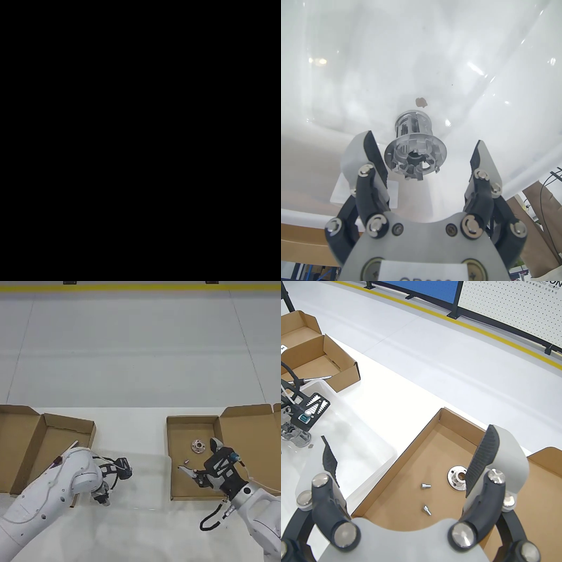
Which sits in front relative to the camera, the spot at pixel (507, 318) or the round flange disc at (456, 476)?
the round flange disc at (456, 476)
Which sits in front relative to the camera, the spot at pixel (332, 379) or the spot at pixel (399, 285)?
the spot at pixel (332, 379)
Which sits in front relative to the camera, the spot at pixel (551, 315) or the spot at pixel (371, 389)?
the spot at pixel (371, 389)
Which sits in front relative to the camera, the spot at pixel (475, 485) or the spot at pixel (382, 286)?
the spot at pixel (475, 485)
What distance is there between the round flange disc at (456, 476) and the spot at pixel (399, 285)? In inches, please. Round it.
approximately 82 inches
